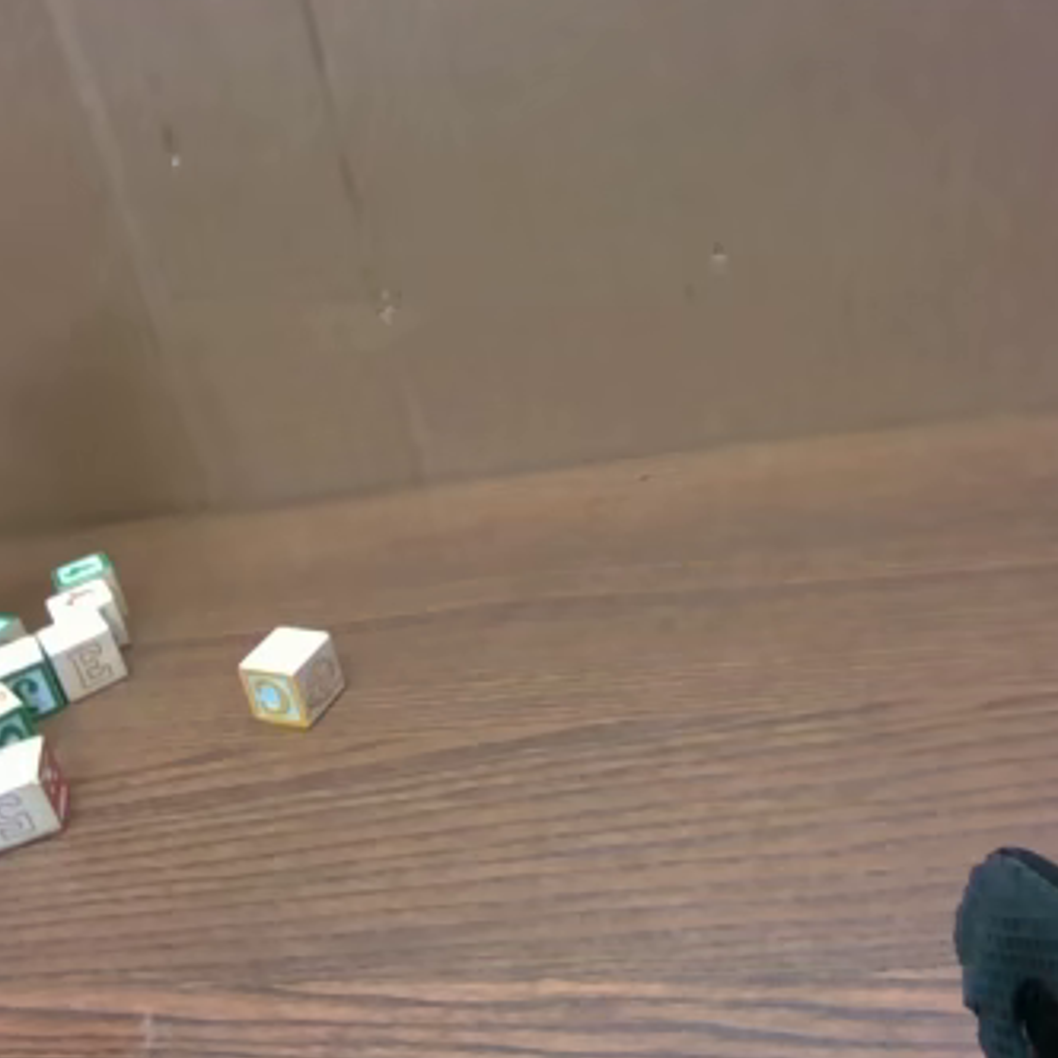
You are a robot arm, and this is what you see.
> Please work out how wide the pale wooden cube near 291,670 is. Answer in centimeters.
Something like 5 cm.
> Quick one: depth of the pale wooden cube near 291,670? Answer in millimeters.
It's about 433 mm away.
